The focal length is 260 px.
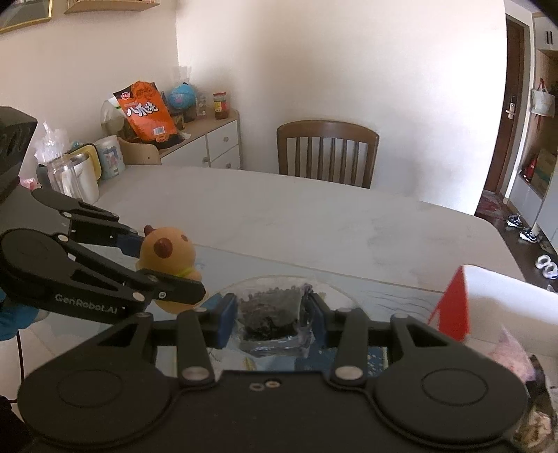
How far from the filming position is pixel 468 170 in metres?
0.942

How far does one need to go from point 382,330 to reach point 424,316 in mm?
275

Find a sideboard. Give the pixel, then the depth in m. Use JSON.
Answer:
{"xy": [206, 143], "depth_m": 0.993}

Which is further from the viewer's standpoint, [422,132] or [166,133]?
[422,132]

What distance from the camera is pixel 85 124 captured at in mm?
716

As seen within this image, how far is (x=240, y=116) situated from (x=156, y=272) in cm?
122.0

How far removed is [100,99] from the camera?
0.741 m

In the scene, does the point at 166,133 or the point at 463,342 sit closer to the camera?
the point at 463,342

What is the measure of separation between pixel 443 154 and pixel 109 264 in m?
1.270

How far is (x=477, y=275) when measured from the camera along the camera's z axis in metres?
0.211

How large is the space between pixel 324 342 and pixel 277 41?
1225 mm

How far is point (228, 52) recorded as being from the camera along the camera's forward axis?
3.283ft

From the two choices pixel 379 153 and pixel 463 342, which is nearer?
pixel 463 342

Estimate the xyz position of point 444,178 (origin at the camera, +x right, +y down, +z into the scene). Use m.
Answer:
(0.816, -0.283, 1.019)

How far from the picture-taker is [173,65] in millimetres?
1067

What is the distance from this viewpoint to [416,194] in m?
1.122

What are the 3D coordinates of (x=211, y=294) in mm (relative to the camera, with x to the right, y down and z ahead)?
(-84, 76, 343)

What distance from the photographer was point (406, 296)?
32.6cm
